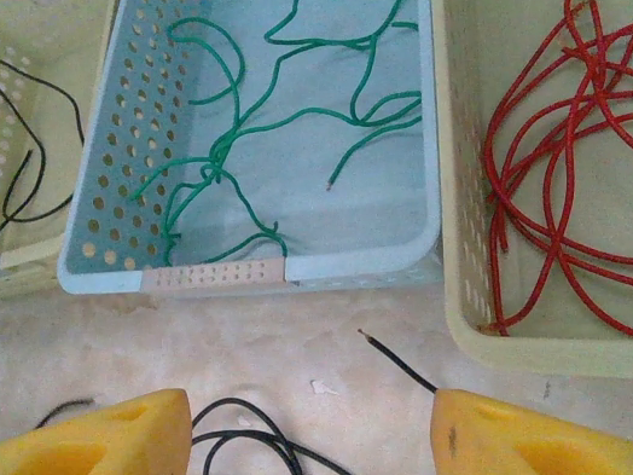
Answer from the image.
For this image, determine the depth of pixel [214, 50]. About 0.36 metres.
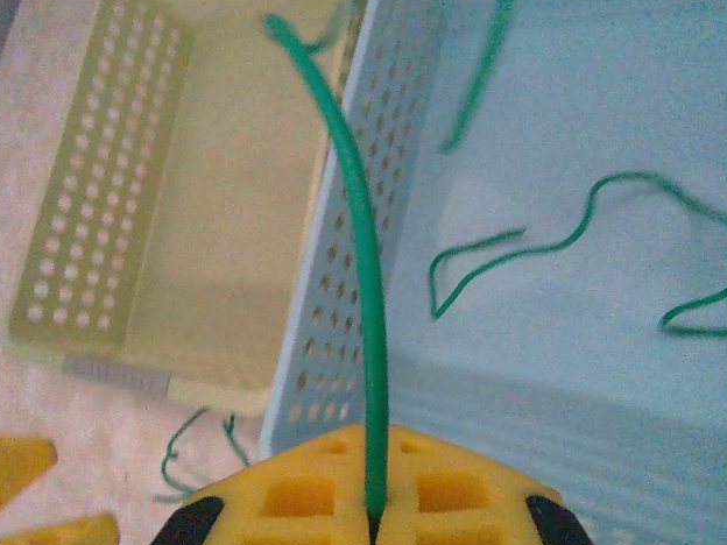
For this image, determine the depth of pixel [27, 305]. About 0.29 metres.
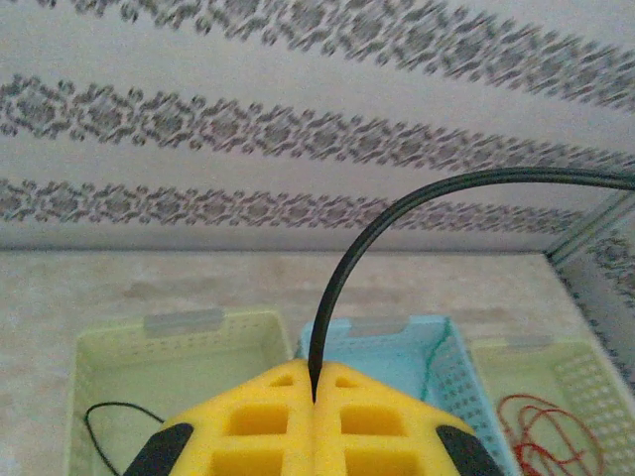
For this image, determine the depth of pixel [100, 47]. About 0.34 metres.
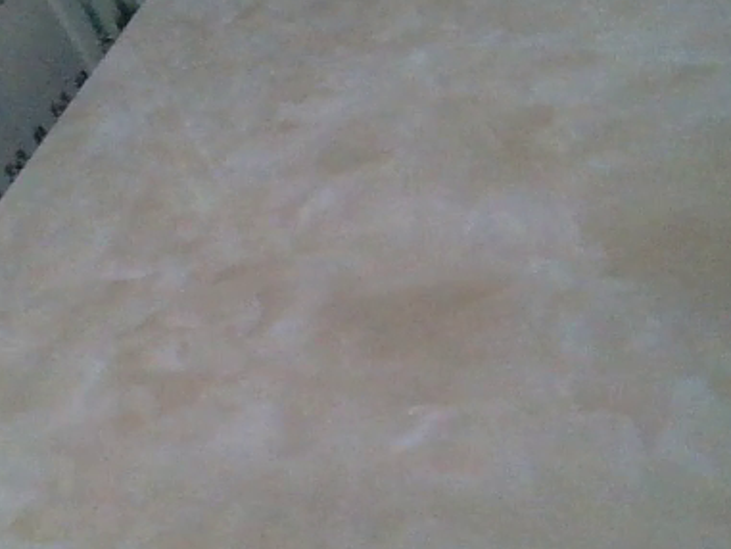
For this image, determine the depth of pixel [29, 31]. About 0.46 metres.
